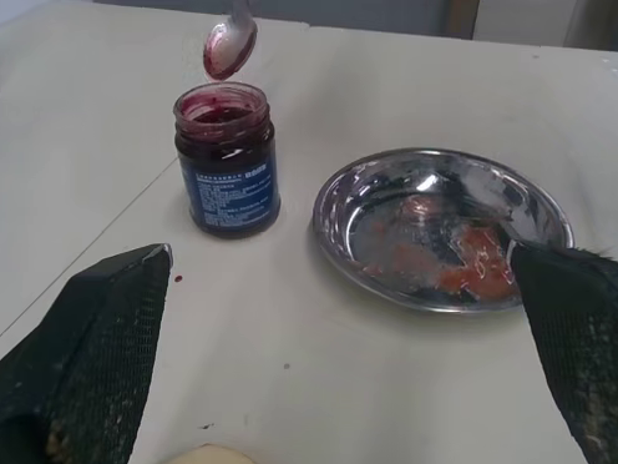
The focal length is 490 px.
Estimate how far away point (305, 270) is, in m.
0.283
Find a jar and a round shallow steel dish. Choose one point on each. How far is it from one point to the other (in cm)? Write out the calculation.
Jar: at (224, 127), depth ≈ 26.1 cm
Round shallow steel dish: at (394, 215), depth ≈ 30.9 cm
Offset across the image ≈ 10.9 cm
Depth offset = 30.9 − 26.1 = 4.8 cm
Total distance = √(offset across the image² + depth offset²) = √(10.9² + 4.8²) = 11.9 cm
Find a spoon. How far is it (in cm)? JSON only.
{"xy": [231, 40], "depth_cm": 24.7}
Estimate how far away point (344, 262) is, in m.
0.259
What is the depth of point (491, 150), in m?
0.373
